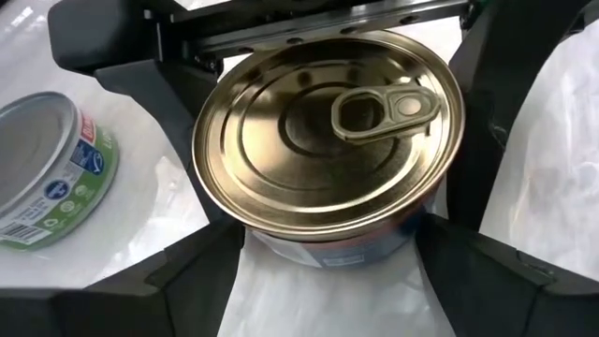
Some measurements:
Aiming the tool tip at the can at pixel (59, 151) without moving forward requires 12.2 centimetres to the left and 1.7 centimetres up.
